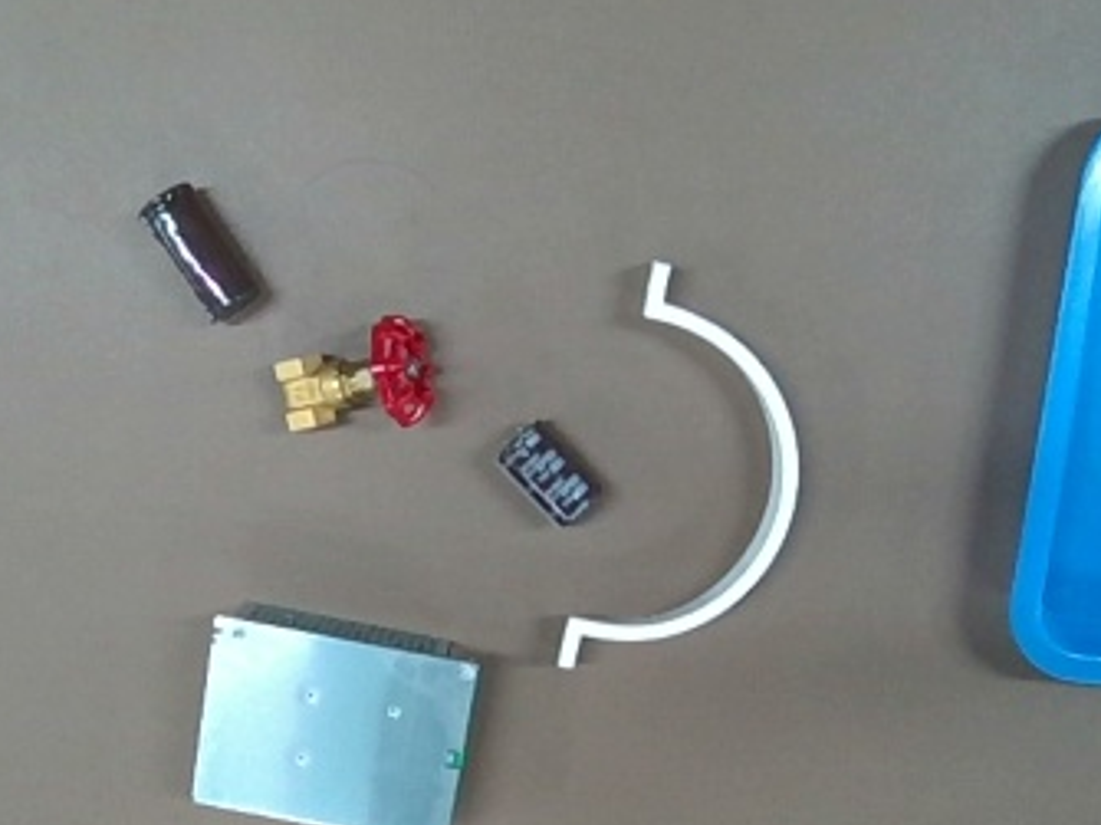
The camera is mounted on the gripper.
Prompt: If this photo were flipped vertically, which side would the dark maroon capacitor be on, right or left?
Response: left

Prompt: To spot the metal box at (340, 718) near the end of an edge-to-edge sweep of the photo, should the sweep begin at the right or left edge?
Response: right

